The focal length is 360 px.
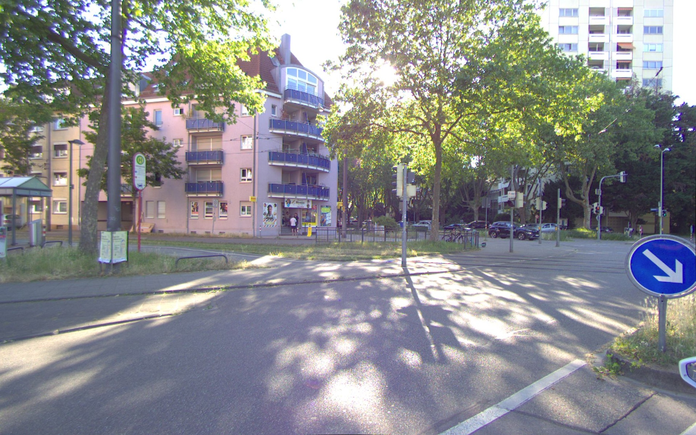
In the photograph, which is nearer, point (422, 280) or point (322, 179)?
point (422, 280)

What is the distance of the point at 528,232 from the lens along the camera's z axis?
97.8 feet

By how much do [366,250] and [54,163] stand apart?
123ft

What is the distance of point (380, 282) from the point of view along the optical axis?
9.12 metres

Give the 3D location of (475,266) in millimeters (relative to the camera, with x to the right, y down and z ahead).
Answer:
(4249, 1534, 12180)

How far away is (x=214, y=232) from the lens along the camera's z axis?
93.6 ft

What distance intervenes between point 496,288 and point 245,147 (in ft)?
88.1

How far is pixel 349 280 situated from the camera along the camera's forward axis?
9.39m

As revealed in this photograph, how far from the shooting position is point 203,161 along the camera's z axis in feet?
105

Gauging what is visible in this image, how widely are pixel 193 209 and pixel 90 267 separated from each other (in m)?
23.2

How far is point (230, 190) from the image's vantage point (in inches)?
1229

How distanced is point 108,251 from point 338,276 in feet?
21.2

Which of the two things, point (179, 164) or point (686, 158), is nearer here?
point (179, 164)

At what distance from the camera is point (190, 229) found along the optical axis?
3250cm

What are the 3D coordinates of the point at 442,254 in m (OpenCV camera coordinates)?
(4.04, 1.47, 15.75)

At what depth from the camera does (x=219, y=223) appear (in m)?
31.6

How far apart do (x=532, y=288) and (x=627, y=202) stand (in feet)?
173

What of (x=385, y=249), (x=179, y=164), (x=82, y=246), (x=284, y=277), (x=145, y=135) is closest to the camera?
(x=284, y=277)

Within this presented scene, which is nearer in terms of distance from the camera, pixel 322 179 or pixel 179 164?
pixel 179 164

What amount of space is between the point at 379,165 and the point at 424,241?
2020cm

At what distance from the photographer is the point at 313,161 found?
1322 inches

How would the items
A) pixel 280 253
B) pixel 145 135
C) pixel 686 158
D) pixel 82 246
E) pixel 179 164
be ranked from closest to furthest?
pixel 82 246 < pixel 280 253 < pixel 179 164 < pixel 145 135 < pixel 686 158

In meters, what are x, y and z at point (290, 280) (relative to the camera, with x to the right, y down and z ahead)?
(-1.54, 1.47, 9.09)
